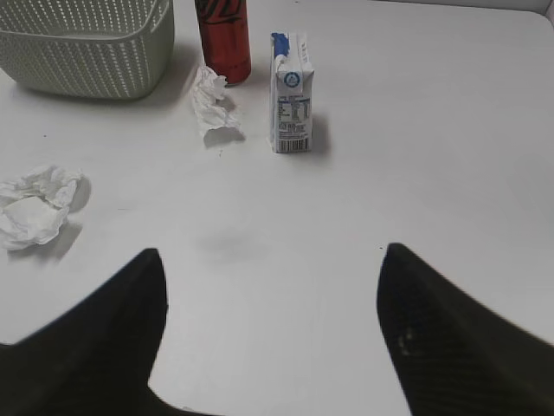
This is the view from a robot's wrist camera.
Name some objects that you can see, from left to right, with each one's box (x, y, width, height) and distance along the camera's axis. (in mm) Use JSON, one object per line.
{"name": "gray plastic basket", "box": [0, 0, 174, 100], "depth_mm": 434}
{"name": "crumpled white tissue", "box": [0, 166, 82, 84], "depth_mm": 396}
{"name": "crumpled white tissue", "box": [192, 66, 48, 72], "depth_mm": 475}
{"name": "red can", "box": [196, 0, 55, 85], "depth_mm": 460}
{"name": "white and blue carton", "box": [270, 33, 44, 120], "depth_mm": 381}

